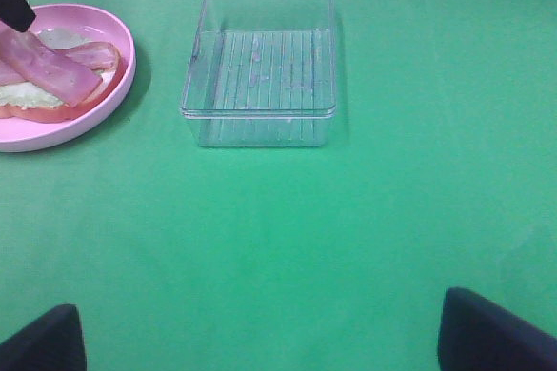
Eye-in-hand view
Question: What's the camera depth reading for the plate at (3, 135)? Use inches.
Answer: ~17.7 inches

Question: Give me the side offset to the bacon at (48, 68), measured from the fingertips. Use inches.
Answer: left 7.4 inches

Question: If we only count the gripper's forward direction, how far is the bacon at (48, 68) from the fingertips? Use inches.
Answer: ~14.9 inches

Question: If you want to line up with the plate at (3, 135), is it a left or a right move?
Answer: left

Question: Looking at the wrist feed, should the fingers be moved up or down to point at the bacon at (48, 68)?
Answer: up

